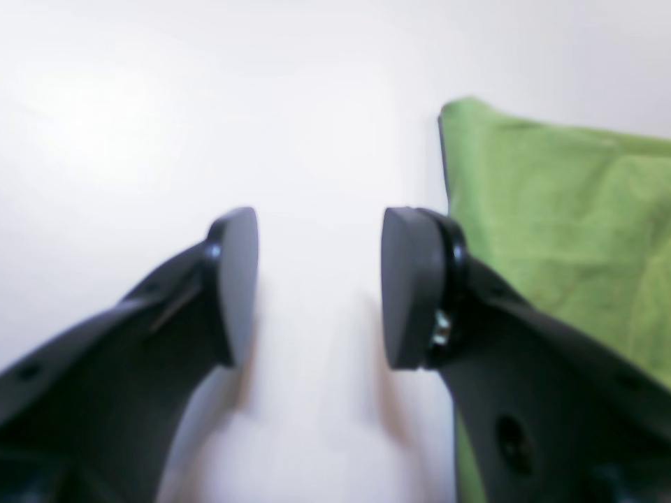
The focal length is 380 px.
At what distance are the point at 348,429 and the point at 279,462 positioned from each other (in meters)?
0.029

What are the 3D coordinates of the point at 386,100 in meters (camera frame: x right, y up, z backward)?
(0.026, 0.076, -0.194)

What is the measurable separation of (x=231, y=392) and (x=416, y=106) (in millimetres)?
165

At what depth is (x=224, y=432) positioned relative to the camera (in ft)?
0.445

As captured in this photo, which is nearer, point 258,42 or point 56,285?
point 56,285

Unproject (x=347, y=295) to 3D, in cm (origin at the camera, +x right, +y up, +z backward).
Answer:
(0.5, -1.9, -16.4)

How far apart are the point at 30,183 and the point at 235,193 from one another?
0.070 m

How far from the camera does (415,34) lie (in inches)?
8.24

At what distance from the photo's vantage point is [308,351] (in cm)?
15.2

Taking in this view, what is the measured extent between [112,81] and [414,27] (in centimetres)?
15.5

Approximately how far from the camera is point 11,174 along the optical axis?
0.412 ft

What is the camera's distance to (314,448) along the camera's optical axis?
5.70 inches

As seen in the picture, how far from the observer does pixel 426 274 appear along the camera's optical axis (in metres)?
0.085

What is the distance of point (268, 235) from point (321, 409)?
73mm

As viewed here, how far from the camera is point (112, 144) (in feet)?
0.458

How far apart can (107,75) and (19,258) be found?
76 millimetres

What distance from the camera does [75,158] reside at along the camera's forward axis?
0.134 metres

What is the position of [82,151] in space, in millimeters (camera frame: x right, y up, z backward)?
(-92, 36, -135)

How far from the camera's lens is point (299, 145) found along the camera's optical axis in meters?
0.169

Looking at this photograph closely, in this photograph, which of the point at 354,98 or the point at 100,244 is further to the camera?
the point at 354,98
